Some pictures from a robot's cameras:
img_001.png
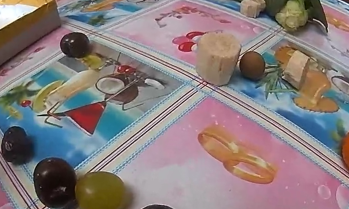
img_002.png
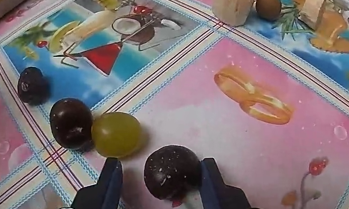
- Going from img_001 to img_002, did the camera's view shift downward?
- Yes
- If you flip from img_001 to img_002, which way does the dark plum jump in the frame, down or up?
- Up
